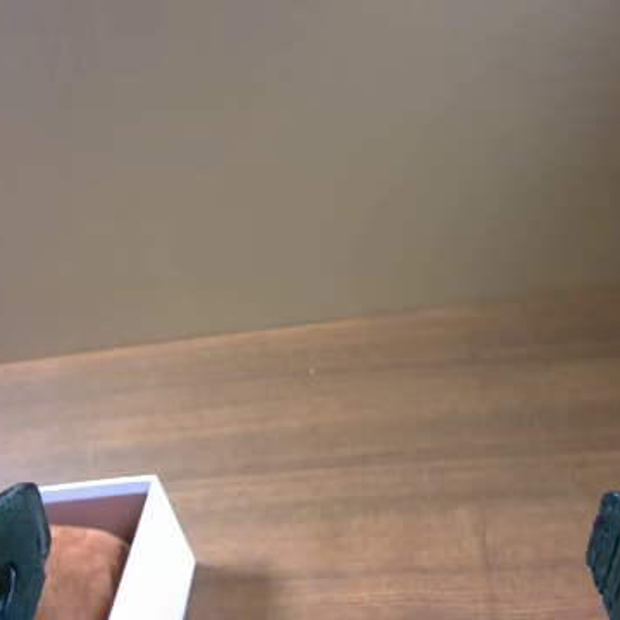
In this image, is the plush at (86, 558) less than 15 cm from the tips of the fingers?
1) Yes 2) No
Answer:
2)
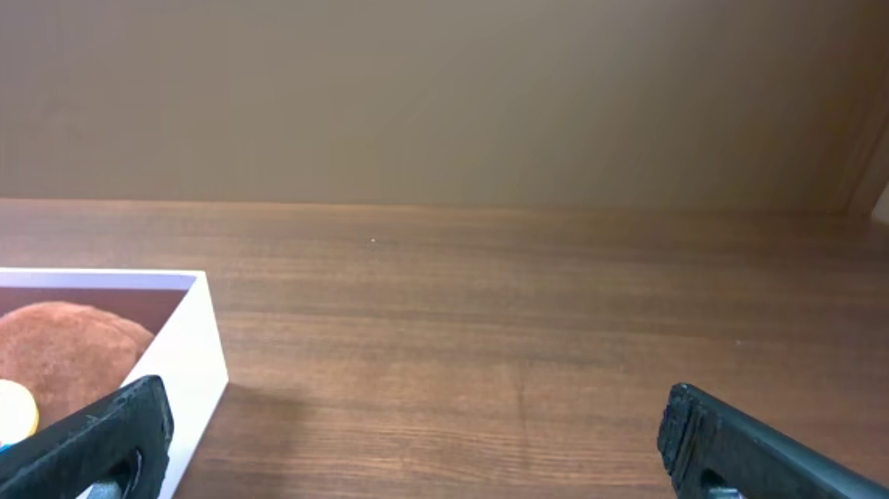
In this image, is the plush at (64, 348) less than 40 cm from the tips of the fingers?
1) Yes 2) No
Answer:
1)
